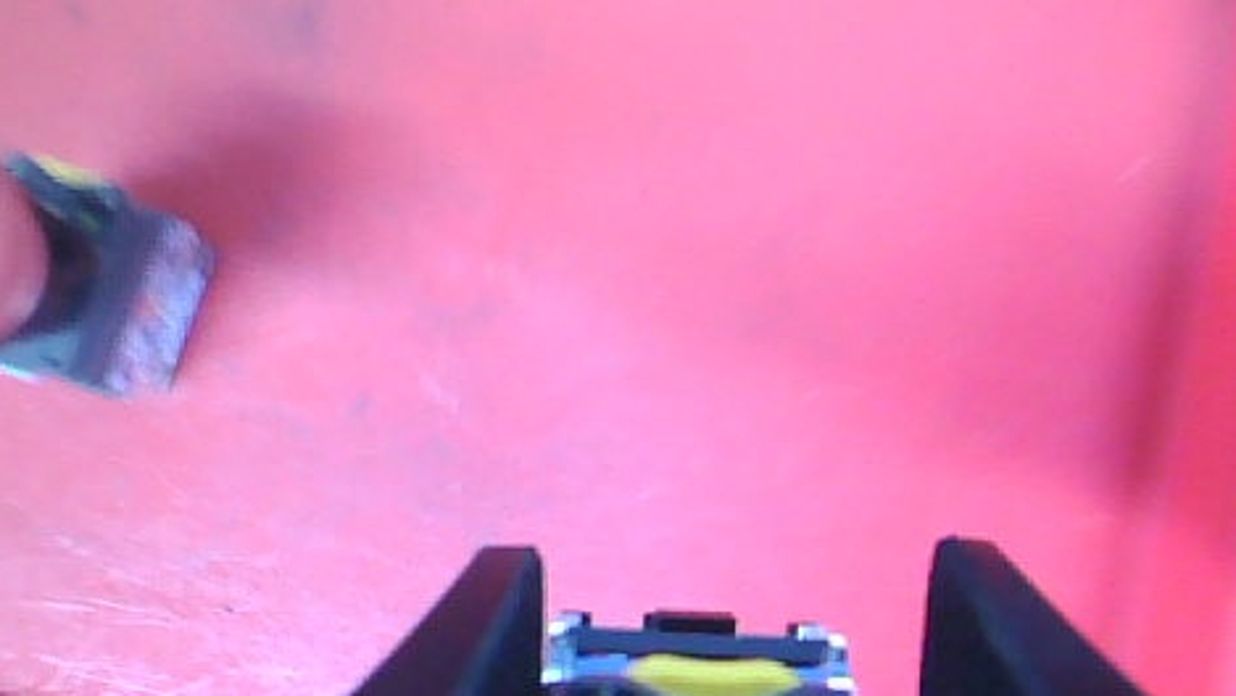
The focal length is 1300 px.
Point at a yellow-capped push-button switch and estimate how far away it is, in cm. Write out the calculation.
Location: (697, 681)
Edges: (628, 677), (799, 686)
Size in pixels = sqrt((799 - 628)**2 + (686 - 677)**2) = 171 px
Physical size ~ 1.4 cm
Distance = focal length * physical size / size in pixels = 1300 * 1.4 / 171 = 10.6 cm
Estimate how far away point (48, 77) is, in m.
0.282
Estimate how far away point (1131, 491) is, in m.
0.274
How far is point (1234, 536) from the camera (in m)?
0.248
